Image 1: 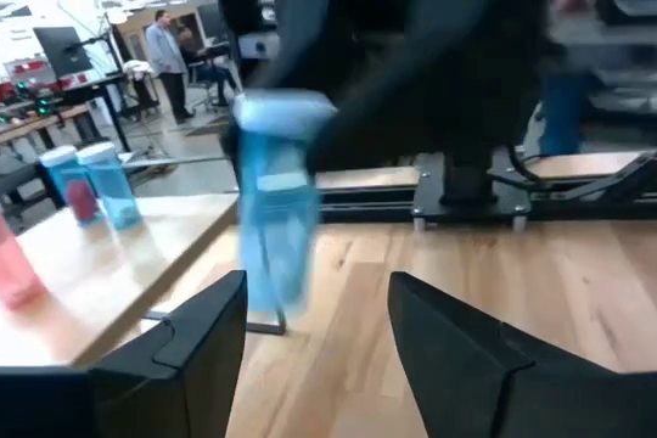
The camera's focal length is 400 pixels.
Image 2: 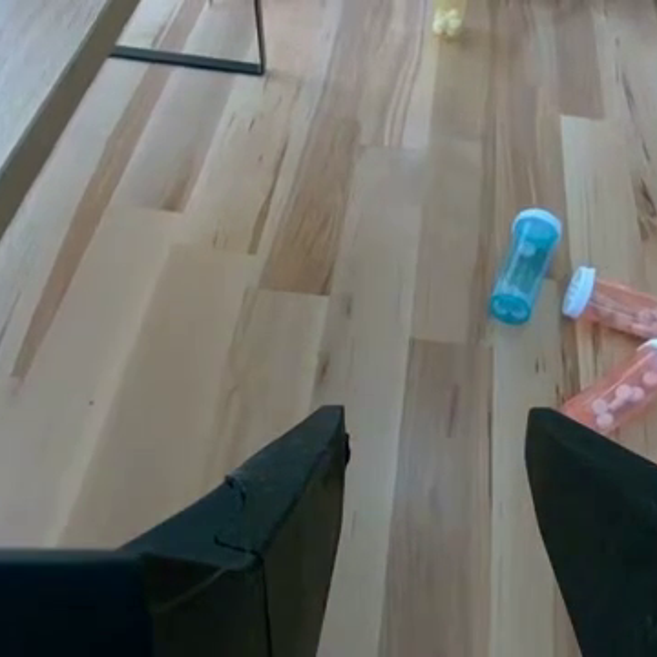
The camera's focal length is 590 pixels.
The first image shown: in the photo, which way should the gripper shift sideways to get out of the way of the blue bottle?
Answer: right
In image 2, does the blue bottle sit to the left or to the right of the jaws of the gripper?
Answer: right
